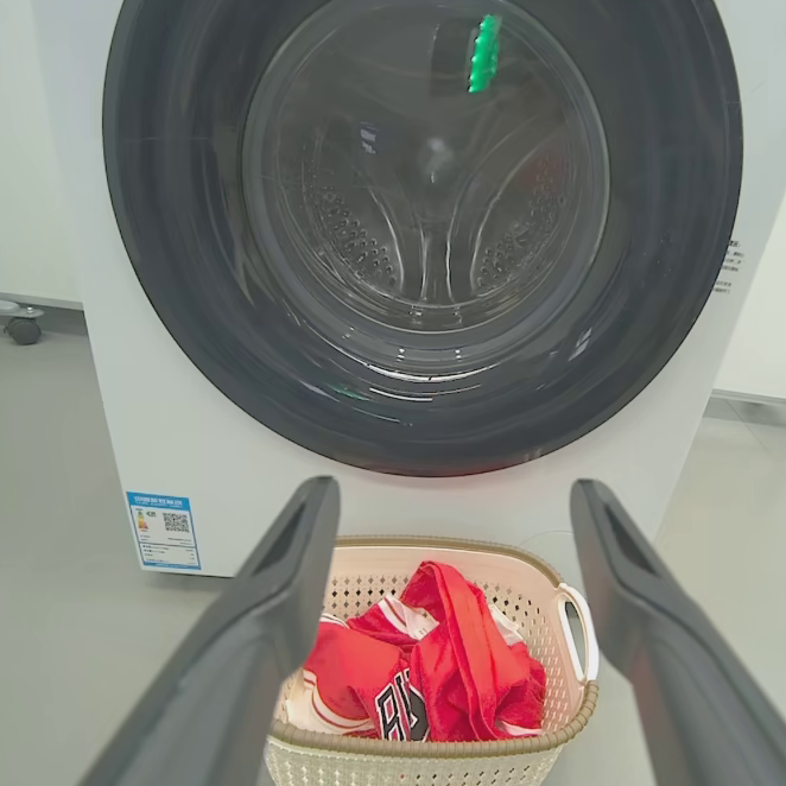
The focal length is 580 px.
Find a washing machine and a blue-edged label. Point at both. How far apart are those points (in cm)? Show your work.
Washing machine: at (424, 187), depth ~ 51.9 cm
Blue-edged label: at (160, 513), depth ~ 63.7 cm
Difference in the image plane ~ 43.0 cm
Depth difference = 63.7 - 51.9 = 11.8 cm
Straight-line distance = sqrt(difference in the image plane**2 + depth difference**2) = sqrt(43.0**2 + 11.8**2) = 44.6 cm
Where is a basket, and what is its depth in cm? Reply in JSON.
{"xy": [355, 777], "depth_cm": 41.9}
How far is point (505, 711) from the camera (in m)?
0.509
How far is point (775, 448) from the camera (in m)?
1.257
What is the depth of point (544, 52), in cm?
43.7
